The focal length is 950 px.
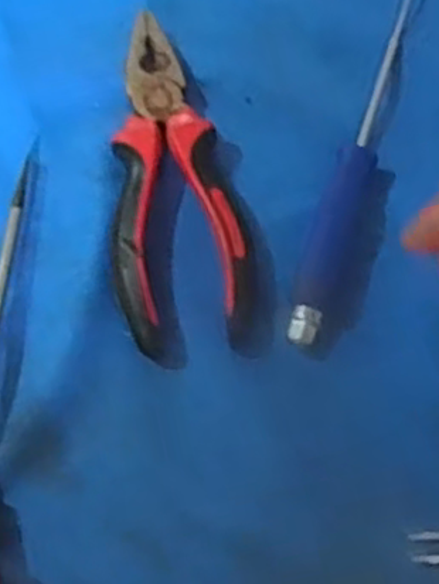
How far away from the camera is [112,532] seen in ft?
1.224

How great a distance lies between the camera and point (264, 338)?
0.397 metres

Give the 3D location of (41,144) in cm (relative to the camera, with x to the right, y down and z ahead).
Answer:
(-8.0, -6.7, 42.6)

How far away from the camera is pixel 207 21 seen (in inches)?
17.43

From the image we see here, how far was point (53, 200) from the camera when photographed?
41.6 cm

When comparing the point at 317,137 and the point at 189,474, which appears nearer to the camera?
the point at 189,474

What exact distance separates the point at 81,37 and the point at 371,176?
0.150 m

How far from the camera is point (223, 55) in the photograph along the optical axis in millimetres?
438

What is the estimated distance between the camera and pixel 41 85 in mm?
435

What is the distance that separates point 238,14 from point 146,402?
0.188 meters

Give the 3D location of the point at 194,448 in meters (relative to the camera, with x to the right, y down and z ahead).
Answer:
(-0.010, 0.063, 0.384)

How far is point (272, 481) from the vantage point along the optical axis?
379 mm

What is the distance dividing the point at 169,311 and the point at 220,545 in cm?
9.7

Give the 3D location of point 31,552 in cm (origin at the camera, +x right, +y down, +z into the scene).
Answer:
(-7.3, 10.2, 37.4)

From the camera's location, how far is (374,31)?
437 millimetres

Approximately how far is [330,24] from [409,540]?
9.14 inches

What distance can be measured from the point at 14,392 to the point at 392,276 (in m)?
0.165

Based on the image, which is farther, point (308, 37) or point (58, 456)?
point (308, 37)

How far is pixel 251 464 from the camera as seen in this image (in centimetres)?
38.1

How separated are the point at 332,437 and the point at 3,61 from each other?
0.228m
